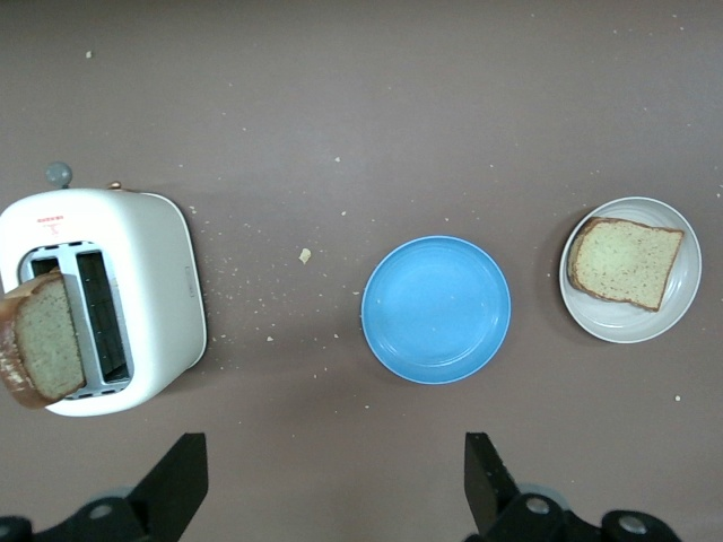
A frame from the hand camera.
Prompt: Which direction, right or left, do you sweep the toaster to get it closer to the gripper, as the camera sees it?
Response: Right

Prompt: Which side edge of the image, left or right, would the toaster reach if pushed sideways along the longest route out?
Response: Right

